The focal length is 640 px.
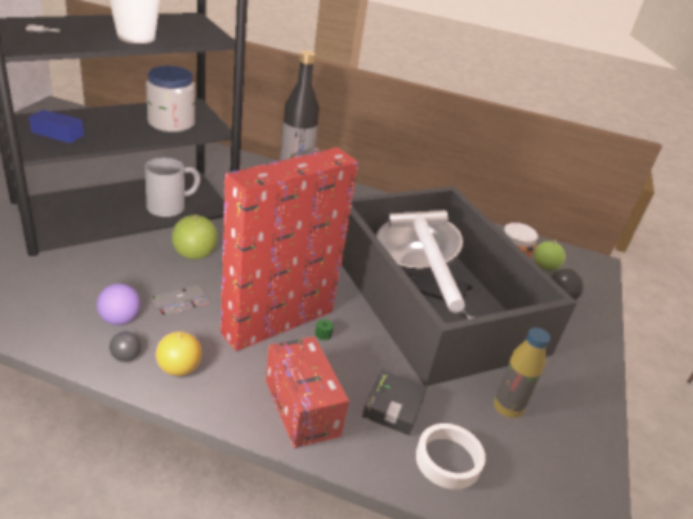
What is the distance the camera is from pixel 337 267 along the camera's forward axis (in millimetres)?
1065

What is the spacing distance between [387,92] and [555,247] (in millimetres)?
552

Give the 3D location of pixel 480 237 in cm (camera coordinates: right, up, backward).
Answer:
(25.8, 4.3, -124.1)

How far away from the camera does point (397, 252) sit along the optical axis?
1.26 metres

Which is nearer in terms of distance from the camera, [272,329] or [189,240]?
[272,329]

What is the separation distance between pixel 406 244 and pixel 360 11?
1709 mm

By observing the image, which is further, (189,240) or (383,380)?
(189,240)

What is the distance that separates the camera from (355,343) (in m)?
1.07

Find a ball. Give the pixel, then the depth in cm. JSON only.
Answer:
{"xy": [125, 346], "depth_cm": 93.7}

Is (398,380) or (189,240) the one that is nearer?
(398,380)

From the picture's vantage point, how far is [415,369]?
3.391ft

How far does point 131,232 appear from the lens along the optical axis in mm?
1225

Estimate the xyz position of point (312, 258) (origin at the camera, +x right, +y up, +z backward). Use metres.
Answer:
(-0.053, 0.001, -1.010)

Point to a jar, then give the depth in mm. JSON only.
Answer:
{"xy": [171, 99], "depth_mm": 1156}

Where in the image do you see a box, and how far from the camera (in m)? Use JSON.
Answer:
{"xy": [306, 392], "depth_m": 0.866}

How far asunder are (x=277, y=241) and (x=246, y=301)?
0.350 feet

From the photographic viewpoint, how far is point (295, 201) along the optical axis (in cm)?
91.5

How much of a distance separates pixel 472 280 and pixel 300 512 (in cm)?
68.6

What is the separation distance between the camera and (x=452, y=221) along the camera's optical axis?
51.90 inches

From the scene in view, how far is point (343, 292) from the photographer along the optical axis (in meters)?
1.18

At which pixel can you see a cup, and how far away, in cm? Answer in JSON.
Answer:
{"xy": [134, 11], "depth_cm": 102.1}
